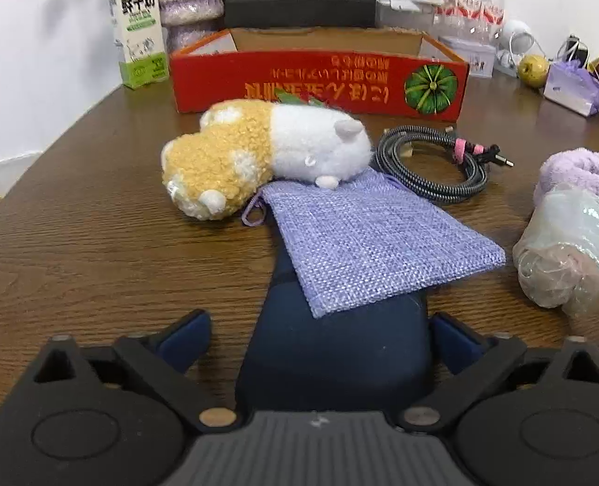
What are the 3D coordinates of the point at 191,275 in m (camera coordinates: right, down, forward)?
(-0.061, 0.018, 0.189)

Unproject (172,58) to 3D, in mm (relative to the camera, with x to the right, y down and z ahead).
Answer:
(-144, -203, 329)

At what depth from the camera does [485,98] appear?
43.4cm

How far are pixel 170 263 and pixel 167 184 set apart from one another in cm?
4.7

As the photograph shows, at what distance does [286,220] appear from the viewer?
174mm

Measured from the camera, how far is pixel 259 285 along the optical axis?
181 millimetres

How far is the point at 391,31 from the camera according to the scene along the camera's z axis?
18.52 inches

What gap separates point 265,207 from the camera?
0.739 ft

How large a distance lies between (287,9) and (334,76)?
0.28m

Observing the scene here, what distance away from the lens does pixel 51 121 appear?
676 millimetres

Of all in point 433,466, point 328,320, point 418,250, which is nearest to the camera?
point 433,466

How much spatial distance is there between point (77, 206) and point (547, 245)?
32.5 cm

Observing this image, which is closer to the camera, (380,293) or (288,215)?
(380,293)

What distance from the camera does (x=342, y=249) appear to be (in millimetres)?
153

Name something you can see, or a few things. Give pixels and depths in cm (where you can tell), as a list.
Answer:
- dark blue case (332, 353): 11.3 cm
- coiled cable (430, 172)
- purple pouch (369, 237): 16.1 cm
- plush toy (248, 153): 20.4 cm

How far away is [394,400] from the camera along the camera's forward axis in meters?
0.10

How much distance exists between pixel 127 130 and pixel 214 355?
322 millimetres

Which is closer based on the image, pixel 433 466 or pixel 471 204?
pixel 433 466
